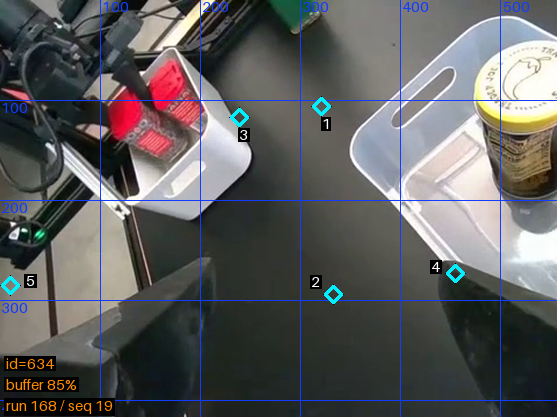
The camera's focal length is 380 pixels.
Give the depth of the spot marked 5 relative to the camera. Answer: 2341 mm.
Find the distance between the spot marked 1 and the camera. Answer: 414 mm.
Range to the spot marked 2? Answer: 330 mm.
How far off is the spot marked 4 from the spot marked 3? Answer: 425 mm.
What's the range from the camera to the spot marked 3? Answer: 490 mm.
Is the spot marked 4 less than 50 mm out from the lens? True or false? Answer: False.
